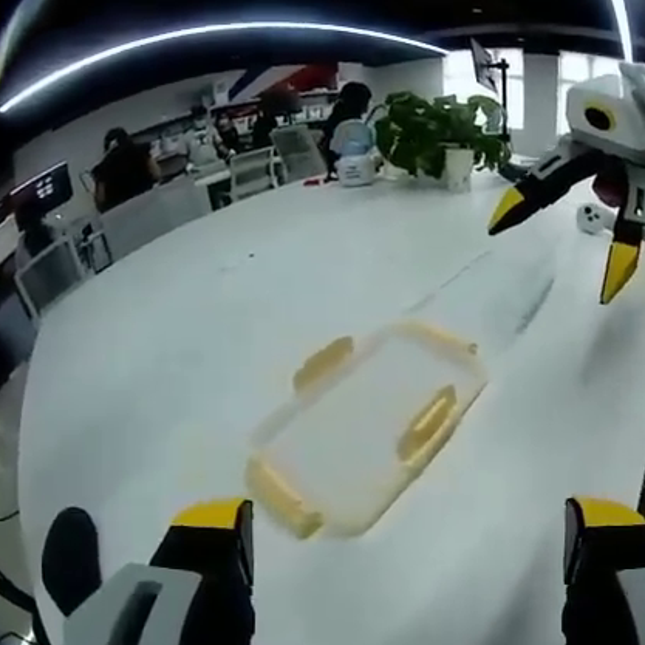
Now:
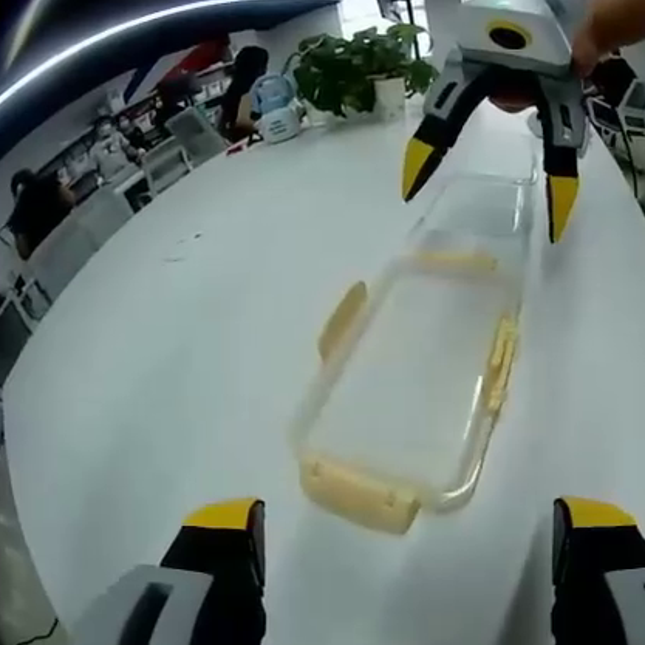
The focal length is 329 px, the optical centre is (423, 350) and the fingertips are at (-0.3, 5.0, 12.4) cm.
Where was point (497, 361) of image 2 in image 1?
[422, 428]
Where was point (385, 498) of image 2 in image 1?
[297, 506]
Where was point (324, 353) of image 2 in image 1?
[297, 386]
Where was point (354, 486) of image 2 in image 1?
[279, 490]
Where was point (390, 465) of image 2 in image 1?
[315, 484]
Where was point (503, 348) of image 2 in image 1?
[436, 420]
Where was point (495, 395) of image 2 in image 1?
[417, 456]
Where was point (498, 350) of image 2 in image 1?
[427, 420]
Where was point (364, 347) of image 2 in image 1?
[337, 389]
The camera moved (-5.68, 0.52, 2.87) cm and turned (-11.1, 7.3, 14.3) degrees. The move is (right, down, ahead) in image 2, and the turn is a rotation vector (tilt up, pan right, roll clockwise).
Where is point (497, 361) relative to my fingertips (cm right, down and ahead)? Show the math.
Same point in image 1: (422, 428)
Lens distortion: small
With the camera's turn undone = (422, 428) rotated by (11.1, -7.3, -14.3) degrees = (392, 367)
Parallax in x = 392 − 497 = -105 px
Pixels from centre = 392 − 423 = -31 px
Depth = (focal length × move right − pixels from centre × move ahead) / parallax = (329 × (-5.68) − (-31) × 2.87) / (-105) = (-1868.72 − (-88.97)) / (-105) = -1779.75 / (-105) = 16.9 cm
Right of the camera = (x − centre x) × depth / focal length = (497 − 423) × 16.9 / 329 = 3.8 cm
Down from the camera = (y − centre y) × depth / focal length = (361 − 350) × 16.9 / 329 = 0.6 cm
From the fingertips = (right, down, depth) − fingertips = (3.8, 0.6, 16.9) − (-0.3, 5.0, 12.4) = (4.1, -4.4, 4.5) cm
If I closed now, would that point be between the fingertips? no
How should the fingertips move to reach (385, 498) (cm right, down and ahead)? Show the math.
Same point in image 1: (297, 506)
Lens distortion: too large to triangulate
Depth ≈ 14.5 cm
Right of the camera ≈ -1.8 cm
Down from the camera ≈ 7.1 cm
From the fingertips = (right, down, depth) − fingertips = (-1.8, 7.1, 14.5) − (-0.3, 5.0, 12.4) = (-1.5, 2.1, 2.1) cm
If I closed now, would that point be between the fingertips? no
